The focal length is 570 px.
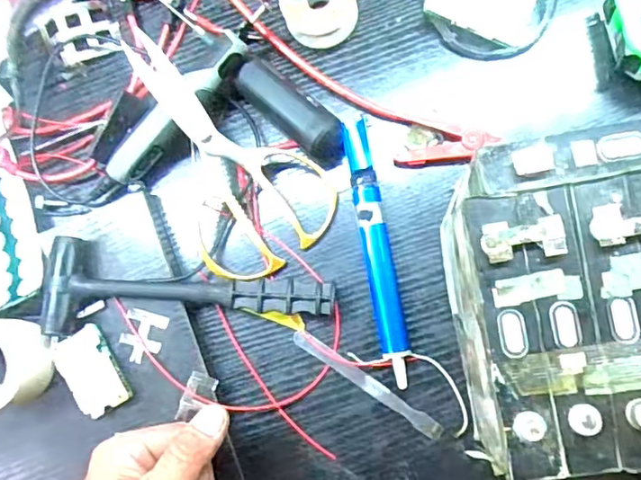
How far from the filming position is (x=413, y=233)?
41.4cm

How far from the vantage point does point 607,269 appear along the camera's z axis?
11.78 inches

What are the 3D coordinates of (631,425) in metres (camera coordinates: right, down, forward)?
(0.156, 0.093, 0.287)

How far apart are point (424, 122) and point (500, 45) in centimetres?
7.9

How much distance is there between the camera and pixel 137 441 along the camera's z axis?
0.351 metres

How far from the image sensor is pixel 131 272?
42.1 cm

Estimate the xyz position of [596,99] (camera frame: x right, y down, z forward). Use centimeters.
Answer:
(20.1, -10.3, 41.7)

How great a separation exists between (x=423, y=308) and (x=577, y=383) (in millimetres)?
127

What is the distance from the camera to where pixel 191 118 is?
39.9cm

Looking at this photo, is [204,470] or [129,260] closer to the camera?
[204,470]

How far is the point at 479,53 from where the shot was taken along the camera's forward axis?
0.416 m

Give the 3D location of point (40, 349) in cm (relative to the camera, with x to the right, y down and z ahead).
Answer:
(-20.0, 7.8, 40.8)

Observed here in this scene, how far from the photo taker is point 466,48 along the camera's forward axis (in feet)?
1.364

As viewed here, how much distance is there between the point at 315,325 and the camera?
1.382ft

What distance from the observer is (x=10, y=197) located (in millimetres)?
443

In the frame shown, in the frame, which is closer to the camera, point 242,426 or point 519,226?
point 519,226

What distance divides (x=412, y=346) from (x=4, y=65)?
37.7 centimetres

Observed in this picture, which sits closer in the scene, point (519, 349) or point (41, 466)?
point (519, 349)

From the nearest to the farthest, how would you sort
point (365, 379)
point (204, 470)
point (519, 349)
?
point (519, 349) < point (204, 470) < point (365, 379)

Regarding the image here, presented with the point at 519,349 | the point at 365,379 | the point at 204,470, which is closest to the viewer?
the point at 519,349

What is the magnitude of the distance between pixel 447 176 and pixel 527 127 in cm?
6.8

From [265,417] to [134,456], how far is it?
102mm

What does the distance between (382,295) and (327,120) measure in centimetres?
12.7
